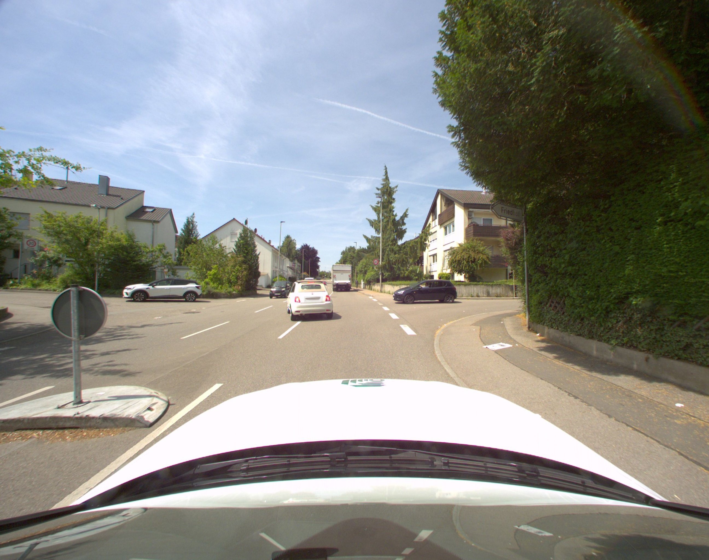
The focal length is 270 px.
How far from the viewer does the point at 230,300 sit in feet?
70.5

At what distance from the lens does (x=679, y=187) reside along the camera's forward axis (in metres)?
3.05

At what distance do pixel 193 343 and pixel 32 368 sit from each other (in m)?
2.54

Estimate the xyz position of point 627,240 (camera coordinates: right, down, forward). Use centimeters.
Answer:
(374, -52, 370)

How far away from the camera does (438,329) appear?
313 inches

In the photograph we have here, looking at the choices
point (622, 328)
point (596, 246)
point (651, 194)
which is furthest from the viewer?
point (596, 246)

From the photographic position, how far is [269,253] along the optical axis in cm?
4316

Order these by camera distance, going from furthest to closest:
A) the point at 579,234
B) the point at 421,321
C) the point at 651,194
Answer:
the point at 421,321 > the point at 579,234 > the point at 651,194

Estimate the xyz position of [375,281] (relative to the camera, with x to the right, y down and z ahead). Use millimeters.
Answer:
(2057, 410, 34872)

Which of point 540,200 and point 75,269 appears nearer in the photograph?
point 540,200

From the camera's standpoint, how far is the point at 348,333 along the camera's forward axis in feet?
24.6

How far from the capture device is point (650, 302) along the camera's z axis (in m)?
3.51

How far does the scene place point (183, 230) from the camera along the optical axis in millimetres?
36651

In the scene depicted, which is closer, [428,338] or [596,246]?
[596,246]

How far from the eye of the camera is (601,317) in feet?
13.8

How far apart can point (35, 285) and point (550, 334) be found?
30.3m

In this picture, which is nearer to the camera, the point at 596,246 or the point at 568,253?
the point at 596,246

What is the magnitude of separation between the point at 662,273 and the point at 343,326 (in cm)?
696

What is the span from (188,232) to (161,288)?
2396 cm

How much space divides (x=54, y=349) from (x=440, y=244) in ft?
100

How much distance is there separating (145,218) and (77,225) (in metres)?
10.5

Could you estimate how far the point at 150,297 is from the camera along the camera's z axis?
16594 mm

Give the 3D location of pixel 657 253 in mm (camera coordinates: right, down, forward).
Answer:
(3705, -303, 3292)
